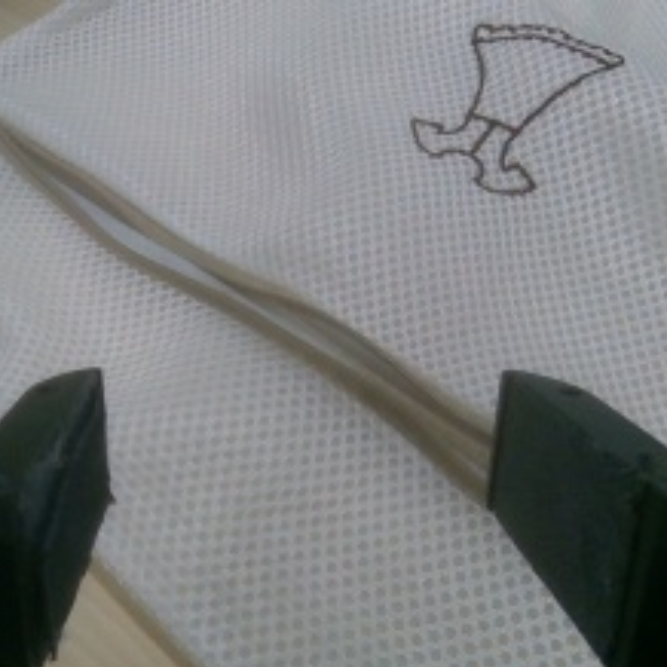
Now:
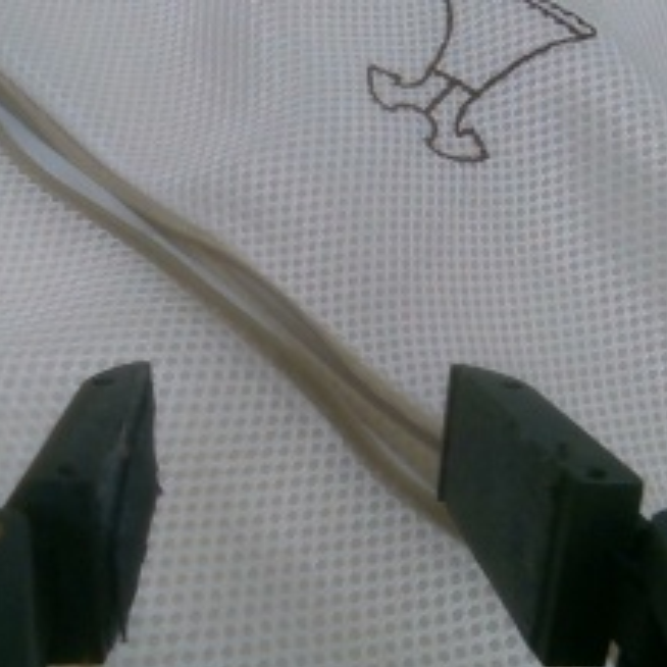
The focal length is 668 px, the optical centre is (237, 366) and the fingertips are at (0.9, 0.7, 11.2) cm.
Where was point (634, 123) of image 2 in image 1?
out of view
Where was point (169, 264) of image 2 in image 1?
[252, 319]
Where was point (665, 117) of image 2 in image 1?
out of view
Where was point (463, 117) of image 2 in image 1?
[507, 154]
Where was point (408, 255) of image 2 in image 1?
[472, 286]
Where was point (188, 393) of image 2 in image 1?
[283, 433]
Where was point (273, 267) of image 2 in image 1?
[348, 311]
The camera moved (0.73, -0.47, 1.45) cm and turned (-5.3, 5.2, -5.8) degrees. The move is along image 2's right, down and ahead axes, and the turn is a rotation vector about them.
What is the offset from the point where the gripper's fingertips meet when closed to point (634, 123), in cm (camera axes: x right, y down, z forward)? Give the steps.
Match in image 1: out of view, so can't triangulate
Estimated depth: about 18.9 cm
Right of the camera: about 11.4 cm
Down from the camera: about -6.9 cm
Offset = (right, down, depth) - fingertips = (11.4, -6.9, 18.9) - (0.9, 0.7, 11.2) = (10.5, -7.6, 7.7) cm
Would closing now pinch that exact spot? no
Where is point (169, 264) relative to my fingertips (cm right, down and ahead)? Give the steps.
Match in image 1: (252, 319)
Lens distortion: small
Without the rotation = (252, 319) rotated by (5.3, -5.2, 5.8) degrees = (199, 255)
Disparity in x = 199 - 169 = 30 px
Pixels from centre = 199 - 237 = -38 px
Depth = (focal length * move right - pixels from centre * move ahead) / disparity = (668 * 0.73 - (-38) * 1.45) / 30 = (487.64 - (-55.1)) / 30 = 542.74 / 30 = 18.1 cm
Right of the camera = (x - centre x) * depth / focal length = (169 - 237) * 18.1 / 668 = -1.8 cm
Down from the camera = (y - centre y) * depth / focal length = (264 - 366) * 18.1 / 668 = -2.8 cm
Offset = (right, down, depth) - fingertips = (-1.8, -2.8, 18.1) - (0.9, 0.7, 11.2) = (-2.7, -3.5, 6.9) cm
Would closing now pinch that exact spot? no
